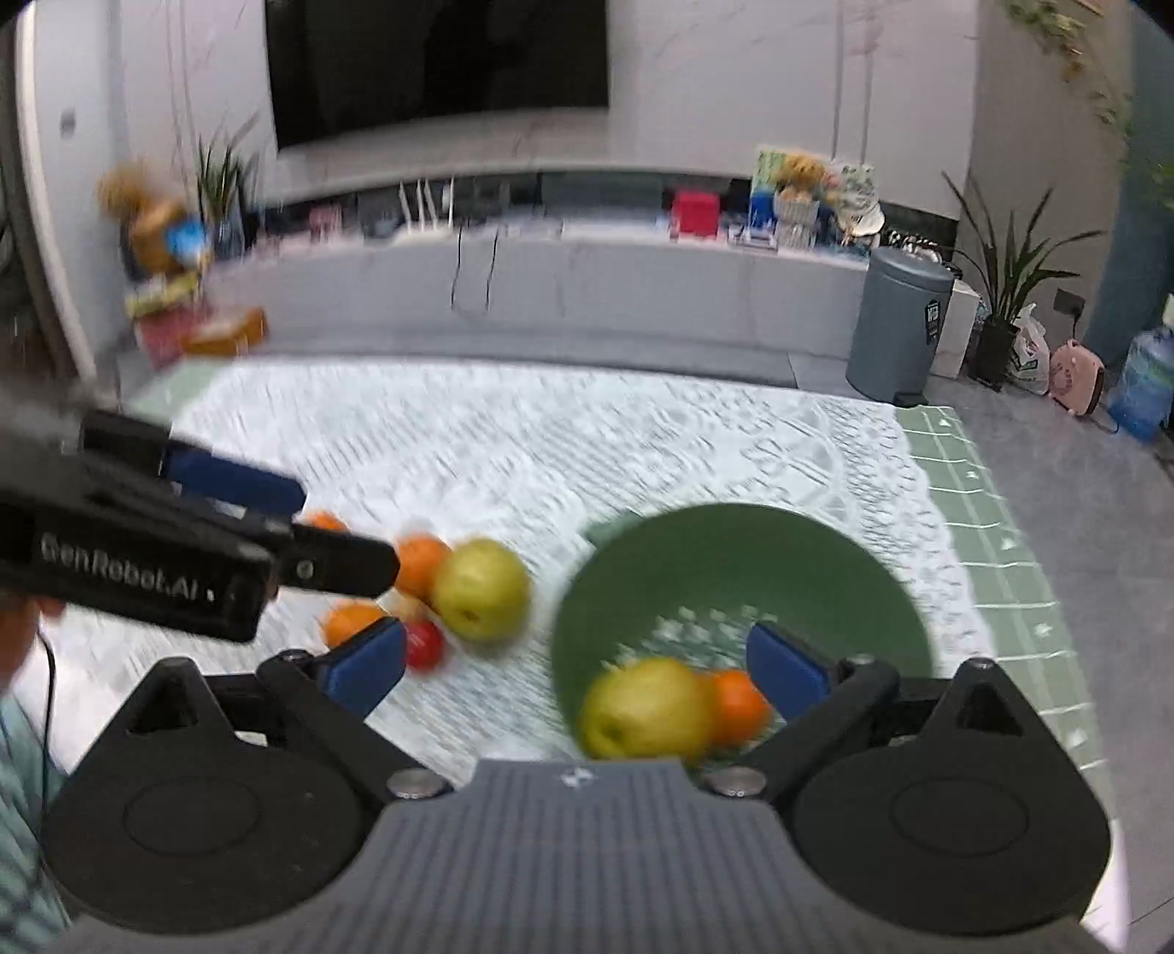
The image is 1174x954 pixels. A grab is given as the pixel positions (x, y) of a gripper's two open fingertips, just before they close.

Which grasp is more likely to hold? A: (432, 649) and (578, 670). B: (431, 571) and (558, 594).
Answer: B

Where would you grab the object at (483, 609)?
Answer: [[420, 612], [547, 583]]

